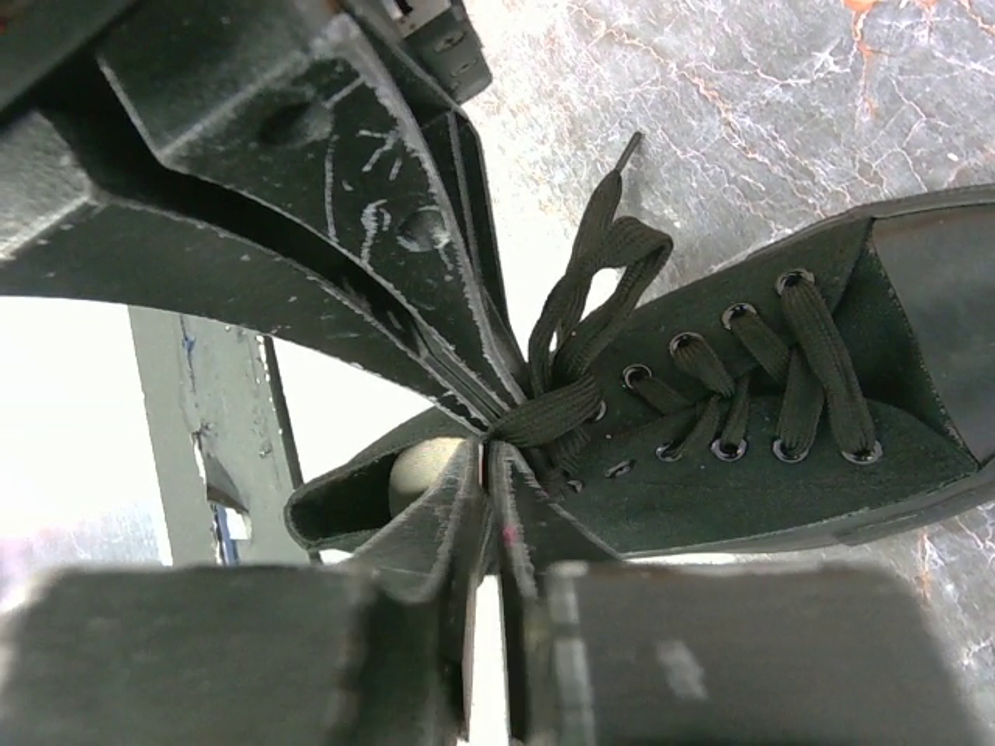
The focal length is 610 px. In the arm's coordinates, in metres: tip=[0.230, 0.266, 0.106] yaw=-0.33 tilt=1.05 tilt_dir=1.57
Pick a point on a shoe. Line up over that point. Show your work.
Shoe: pixel (799, 400)
Spot straight below the gripper: (487, 459)
Gap right in the picture ~ 0.068 m
Gap up in the picture ~ 0.014 m
Picture right, in the arm's axes = (cos(yaw), sin(yaw)) = (cos(-0.33), sin(-0.33)) = (0.946, -0.324)
Picture up, in the arm's axes = (-sin(yaw), cos(yaw)) = (0.324, 0.946)
Move = gap right * picture right + gap up * picture up = 0.068 * (0.946, -0.324) + 0.014 * (0.324, 0.946) = (0.069, -0.009) m
New position = tip + move = (0.230, 0.266) + (0.069, -0.009) = (0.299, 0.257) m
Distance to move = sqrt(0.069**2 + (-0.009)**2) = 0.070 m
Already lined up (within 0.02 m)? 0.070 >= 0.02, so no
